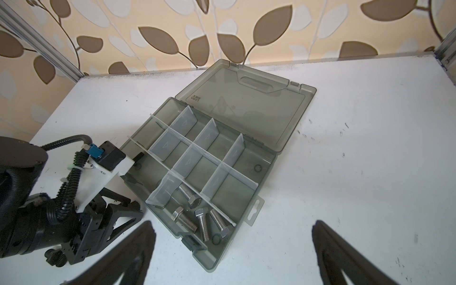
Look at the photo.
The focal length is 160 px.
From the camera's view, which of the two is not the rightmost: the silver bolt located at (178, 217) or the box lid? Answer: the silver bolt
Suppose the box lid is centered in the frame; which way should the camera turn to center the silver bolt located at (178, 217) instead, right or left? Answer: left
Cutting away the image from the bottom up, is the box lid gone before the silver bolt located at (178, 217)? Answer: no
